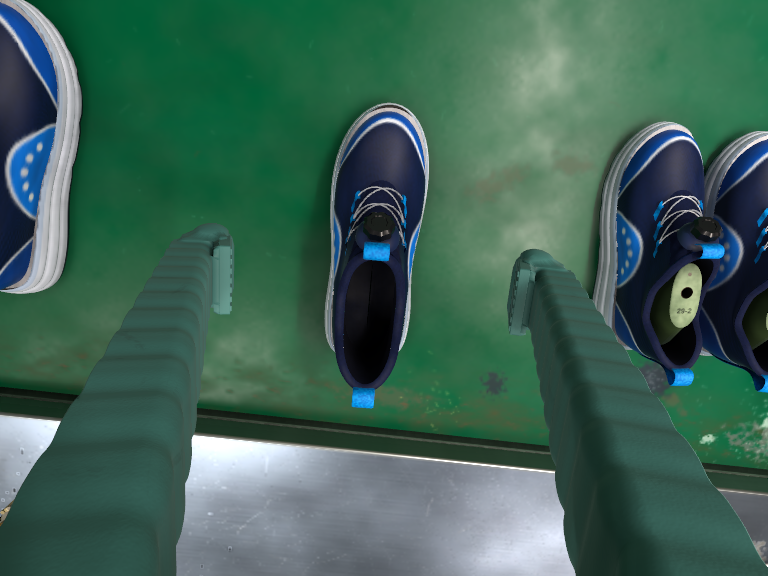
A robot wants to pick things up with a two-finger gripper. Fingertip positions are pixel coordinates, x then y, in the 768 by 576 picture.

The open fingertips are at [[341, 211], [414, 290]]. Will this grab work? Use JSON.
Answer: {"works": false, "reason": "slips"}

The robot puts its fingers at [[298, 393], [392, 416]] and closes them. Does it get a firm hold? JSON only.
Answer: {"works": false, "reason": "slips"}

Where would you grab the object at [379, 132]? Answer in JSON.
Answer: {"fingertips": [[315, 265], [431, 279]]}

